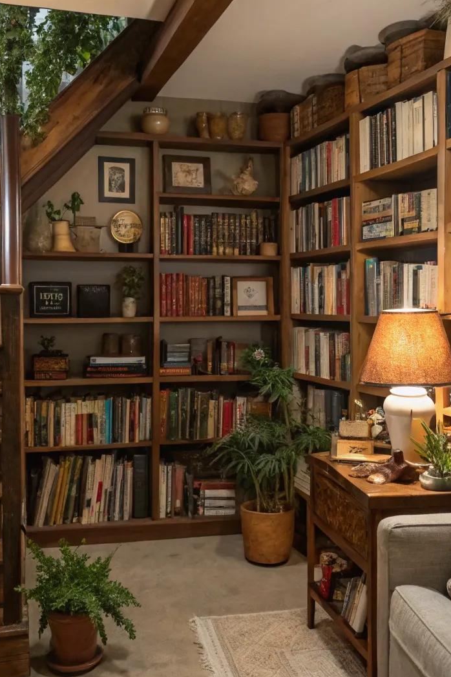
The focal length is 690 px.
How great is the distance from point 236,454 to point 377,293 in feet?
3.68

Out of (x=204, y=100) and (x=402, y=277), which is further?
(x=204, y=100)

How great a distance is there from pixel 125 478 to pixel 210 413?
24.2 inches

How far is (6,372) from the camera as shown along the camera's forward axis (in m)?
2.45

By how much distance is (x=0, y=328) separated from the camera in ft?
8.08

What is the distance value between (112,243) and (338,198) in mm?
1385

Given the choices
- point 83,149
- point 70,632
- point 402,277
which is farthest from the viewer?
point 83,149

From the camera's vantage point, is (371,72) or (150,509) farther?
(150,509)

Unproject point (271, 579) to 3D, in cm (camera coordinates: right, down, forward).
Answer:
(22, 117, 337)

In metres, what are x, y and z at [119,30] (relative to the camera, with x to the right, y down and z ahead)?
(-0.56, -1.63, 3.62)

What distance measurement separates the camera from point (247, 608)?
3056 mm

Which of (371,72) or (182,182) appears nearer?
(371,72)

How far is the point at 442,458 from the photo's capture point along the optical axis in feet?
7.55

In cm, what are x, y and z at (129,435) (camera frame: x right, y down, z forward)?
(-55, 55, 397)

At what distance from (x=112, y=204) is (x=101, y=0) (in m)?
1.47

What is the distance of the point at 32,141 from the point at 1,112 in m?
0.22

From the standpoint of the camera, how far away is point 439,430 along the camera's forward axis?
2.63m

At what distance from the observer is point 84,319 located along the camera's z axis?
3.90m

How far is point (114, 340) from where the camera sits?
13.1ft

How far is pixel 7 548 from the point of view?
2.47 meters

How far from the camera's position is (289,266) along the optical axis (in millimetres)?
4209

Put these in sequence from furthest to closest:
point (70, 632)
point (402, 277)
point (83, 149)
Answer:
point (83, 149) > point (402, 277) > point (70, 632)

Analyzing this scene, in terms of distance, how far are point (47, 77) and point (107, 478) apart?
2.14 meters
